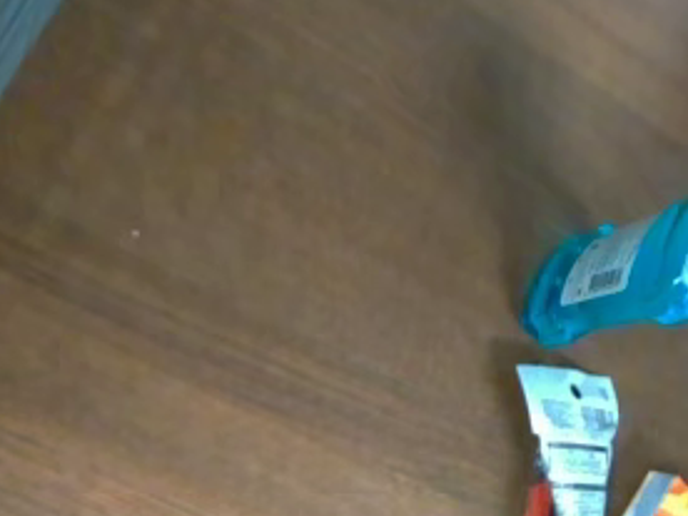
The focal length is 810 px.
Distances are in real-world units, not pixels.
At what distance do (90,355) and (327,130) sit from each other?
6.75 inches

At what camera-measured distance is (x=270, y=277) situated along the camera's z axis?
420mm

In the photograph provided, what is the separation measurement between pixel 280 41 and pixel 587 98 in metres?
0.199

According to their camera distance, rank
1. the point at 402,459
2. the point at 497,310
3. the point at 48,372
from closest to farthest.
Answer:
the point at 48,372 < the point at 402,459 < the point at 497,310

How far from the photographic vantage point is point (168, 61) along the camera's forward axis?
16.76 inches

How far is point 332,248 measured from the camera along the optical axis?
43.5 cm

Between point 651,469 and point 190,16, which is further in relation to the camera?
point 651,469

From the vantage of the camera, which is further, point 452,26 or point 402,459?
point 452,26

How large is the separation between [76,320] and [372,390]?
0.153 meters

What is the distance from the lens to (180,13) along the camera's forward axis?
0.433m

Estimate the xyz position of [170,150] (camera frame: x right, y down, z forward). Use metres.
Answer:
(-0.087, -0.053, 0.417)

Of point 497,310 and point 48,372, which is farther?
point 497,310

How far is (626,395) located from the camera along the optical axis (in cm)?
47.9

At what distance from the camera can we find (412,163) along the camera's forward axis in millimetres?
461

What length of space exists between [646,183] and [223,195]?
0.899ft

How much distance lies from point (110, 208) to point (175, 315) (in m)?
0.061

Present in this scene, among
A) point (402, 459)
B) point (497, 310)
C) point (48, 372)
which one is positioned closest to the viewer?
point (48, 372)

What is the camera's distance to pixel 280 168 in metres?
0.434

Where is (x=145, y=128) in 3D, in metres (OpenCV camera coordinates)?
(-0.099, -0.064, 0.414)

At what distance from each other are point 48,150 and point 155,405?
0.132 metres

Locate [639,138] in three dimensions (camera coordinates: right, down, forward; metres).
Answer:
(0.192, -0.077, 0.520)

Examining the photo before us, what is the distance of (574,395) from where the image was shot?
1.459 ft

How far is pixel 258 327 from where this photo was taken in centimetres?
41.3
